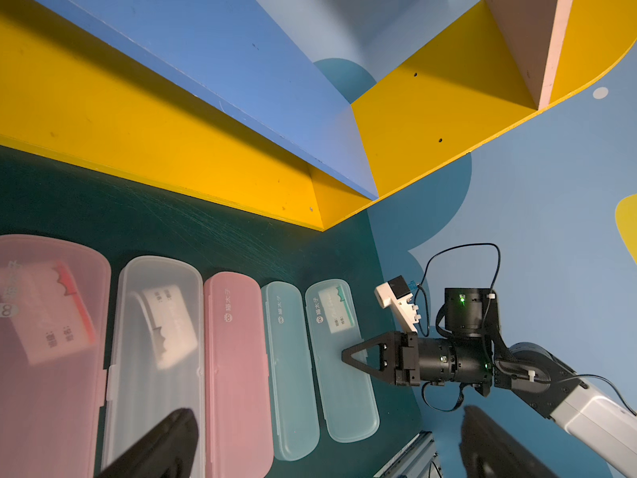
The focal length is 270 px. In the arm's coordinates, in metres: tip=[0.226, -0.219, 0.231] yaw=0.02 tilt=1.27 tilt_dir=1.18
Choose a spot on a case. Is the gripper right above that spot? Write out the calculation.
Case: at (293, 395)
Going straight down, the gripper lands at: (107, 435)
Gap right in the image ≈ 0.194 m
Gap up in the image ≈ 0.049 m
Image right, in the arm's axes = (cos(yaw), sin(yaw)) = (cos(0.02), sin(0.02)) = (1.000, 0.020)
Image up, in the arm's axes = (-sin(yaw), cos(yaw)) = (-0.020, 1.000)
Move = gap right × image right + gap up × image up = 0.194 × (1.000, 0.020) + 0.049 × (-0.020, 1.000) = (0.193, 0.053) m
Goal = tip + move = (0.226, -0.219) + (0.193, 0.053) = (0.419, -0.166) m
Distance to move = √(0.193² + 0.053²) = 0.200 m
Lined up (within 0.02 m)? 0.200 ≥ 0.02, so no
